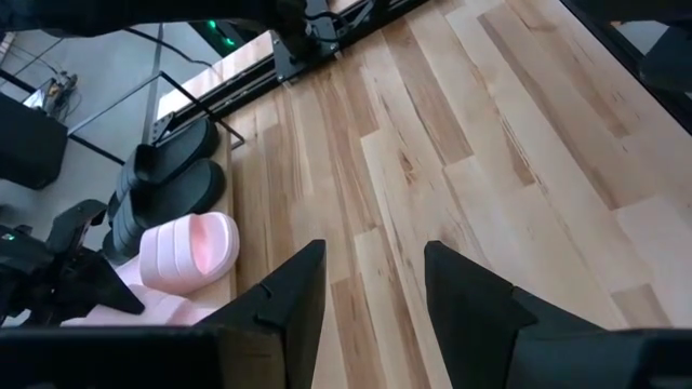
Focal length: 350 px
depth to the spot at pixel <23, 215> (millimetres):
2923
depth to the spot at pixel <122, 91> (millimetres):
3127
depth to the spot at pixel <348, 189> (millimetres):
496
depth to the spot at pixel <530, 106> (millimetres):
427
depth to the spot at pixel <294, 319> (millimetres):
69
